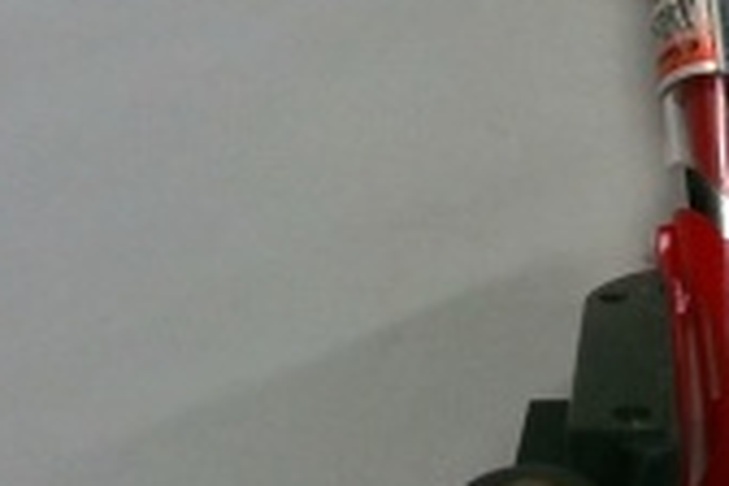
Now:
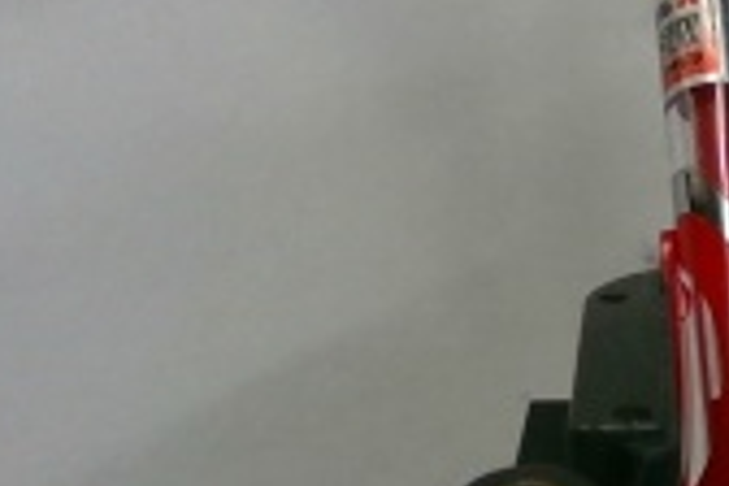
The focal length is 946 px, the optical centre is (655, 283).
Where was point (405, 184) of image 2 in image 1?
out of view
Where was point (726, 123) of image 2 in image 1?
moved
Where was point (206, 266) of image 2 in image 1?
out of view
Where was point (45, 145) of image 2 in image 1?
out of view
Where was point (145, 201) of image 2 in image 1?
out of view
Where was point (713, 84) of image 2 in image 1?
moved
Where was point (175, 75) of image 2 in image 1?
out of view
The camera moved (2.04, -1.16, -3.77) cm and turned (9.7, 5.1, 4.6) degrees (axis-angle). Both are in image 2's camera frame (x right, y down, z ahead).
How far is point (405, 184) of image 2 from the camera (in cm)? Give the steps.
Match in image 1: out of view, so can't triangulate
Depth ≈ 17.6 cm
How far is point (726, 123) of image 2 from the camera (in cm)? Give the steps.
Match in image 1: it moved, so can't triangulate
Depth ≈ 9.9 cm
